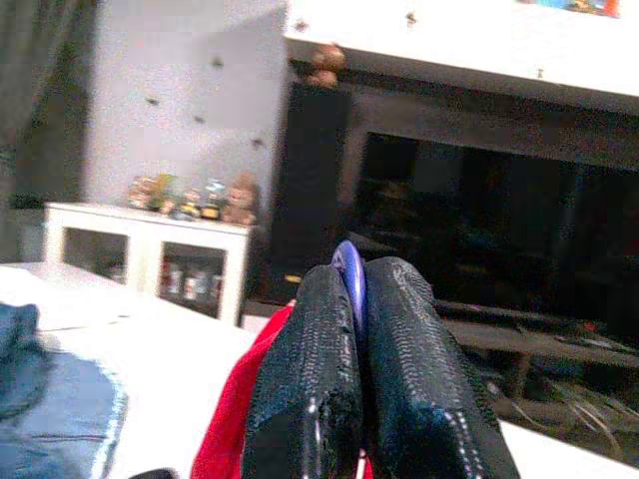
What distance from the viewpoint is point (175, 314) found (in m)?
0.970

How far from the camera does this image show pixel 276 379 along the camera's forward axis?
6.1cm

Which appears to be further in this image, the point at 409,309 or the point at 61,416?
the point at 61,416

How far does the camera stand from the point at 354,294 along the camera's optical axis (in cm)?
7.9

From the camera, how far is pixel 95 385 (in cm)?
60.4

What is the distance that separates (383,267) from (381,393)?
1.20 inches

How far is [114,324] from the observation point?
86.5 centimetres

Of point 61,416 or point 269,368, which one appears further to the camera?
point 61,416

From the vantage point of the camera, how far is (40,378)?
1.974 feet

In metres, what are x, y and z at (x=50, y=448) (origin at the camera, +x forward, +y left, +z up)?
(0.454, 0.303, -0.240)

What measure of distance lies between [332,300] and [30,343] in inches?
28.86

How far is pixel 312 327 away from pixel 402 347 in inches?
0.58

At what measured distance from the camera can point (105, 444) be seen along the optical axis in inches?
19.00

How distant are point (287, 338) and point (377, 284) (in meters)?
0.023

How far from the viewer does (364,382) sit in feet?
0.231

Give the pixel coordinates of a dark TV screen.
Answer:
(479, 230)

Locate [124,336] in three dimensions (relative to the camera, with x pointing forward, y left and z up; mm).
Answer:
(813, 395, -205)
